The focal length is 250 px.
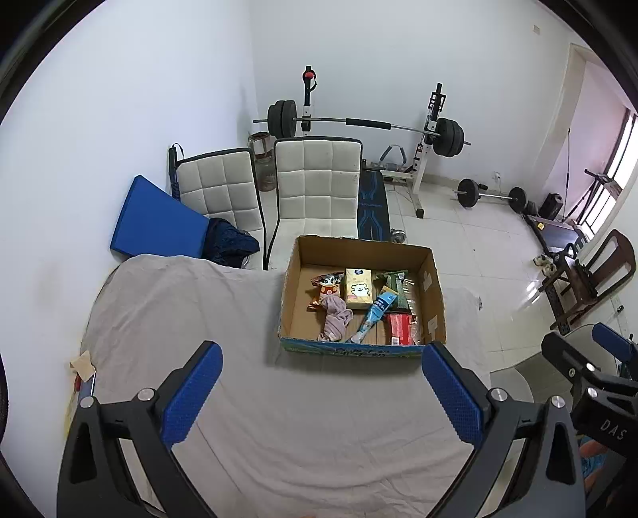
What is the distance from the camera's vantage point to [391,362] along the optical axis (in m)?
0.50

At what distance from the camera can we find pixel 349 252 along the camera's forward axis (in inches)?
23.60

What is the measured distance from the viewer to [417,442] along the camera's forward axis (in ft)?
1.28

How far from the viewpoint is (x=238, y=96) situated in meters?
1.38

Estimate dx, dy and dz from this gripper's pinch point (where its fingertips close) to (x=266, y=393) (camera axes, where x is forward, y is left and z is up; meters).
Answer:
(0.328, 0.113, -0.227)

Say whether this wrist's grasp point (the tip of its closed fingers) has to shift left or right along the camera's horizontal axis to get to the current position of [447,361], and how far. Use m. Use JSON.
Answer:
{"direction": "right", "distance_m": 0.055}

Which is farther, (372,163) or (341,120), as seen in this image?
(372,163)

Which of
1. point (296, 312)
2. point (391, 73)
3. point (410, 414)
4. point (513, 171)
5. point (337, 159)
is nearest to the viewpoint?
point (410, 414)

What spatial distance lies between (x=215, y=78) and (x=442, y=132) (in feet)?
5.21

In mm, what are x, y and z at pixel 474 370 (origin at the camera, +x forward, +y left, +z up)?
(479, -381, -253)

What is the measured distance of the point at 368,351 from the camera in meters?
0.46

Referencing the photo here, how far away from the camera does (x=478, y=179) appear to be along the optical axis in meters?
2.04

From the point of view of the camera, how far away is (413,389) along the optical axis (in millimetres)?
464

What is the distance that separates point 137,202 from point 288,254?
68.6 centimetres

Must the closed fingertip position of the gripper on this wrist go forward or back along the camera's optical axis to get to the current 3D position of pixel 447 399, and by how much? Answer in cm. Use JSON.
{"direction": "back", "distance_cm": 4.8}

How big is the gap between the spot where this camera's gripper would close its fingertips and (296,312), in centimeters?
45.1

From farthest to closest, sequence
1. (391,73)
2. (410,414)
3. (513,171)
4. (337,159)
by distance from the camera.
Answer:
1. (513,171)
2. (391,73)
3. (337,159)
4. (410,414)

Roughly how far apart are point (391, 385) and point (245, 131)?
6.387 feet

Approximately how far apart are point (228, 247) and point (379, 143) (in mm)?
1620

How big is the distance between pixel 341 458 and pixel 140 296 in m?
0.67

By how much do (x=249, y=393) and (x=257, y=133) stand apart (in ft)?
6.47

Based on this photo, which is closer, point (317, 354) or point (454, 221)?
point (317, 354)

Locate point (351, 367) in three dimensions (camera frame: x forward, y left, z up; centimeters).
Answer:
(49.9, -6.8, -21.6)

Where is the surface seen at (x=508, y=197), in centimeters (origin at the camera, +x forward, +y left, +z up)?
(200.3, -205.1, 77.2)

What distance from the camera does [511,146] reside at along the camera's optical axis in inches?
64.42

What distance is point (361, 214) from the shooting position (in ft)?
5.38

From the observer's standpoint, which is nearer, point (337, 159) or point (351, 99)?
point (337, 159)
